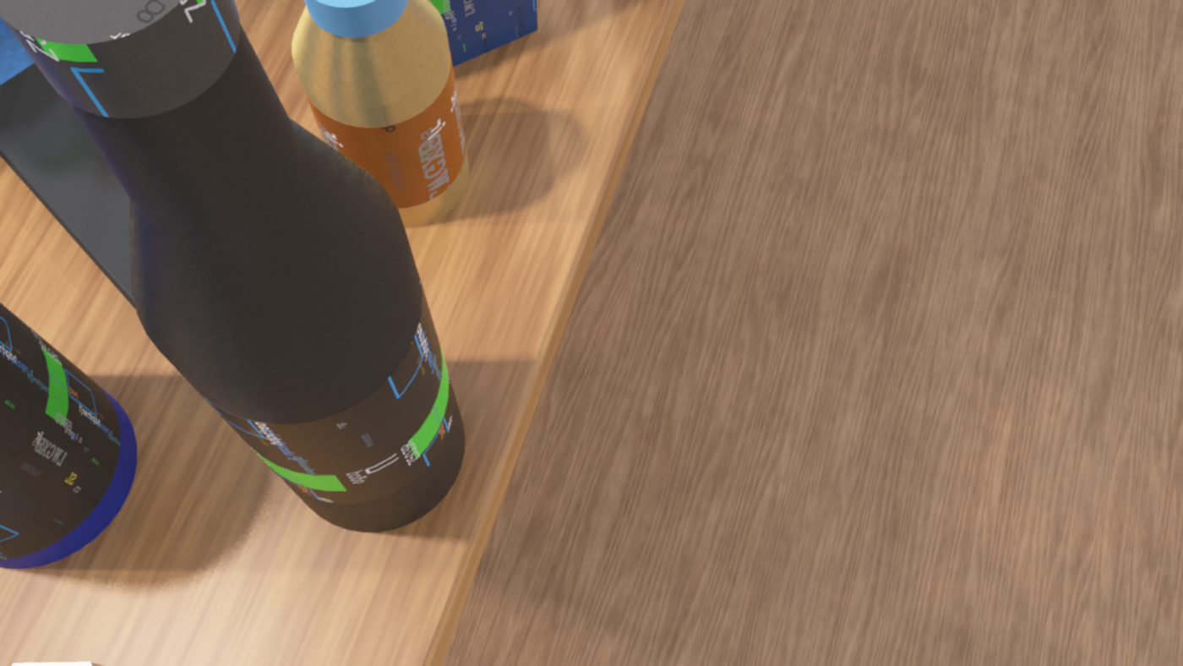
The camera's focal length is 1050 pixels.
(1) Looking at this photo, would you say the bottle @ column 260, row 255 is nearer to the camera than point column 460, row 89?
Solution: yes
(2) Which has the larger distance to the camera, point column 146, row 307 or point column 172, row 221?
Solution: point column 146, row 307
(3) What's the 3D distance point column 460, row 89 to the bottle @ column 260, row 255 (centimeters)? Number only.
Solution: 23.6
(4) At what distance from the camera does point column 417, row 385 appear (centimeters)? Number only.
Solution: 26.7
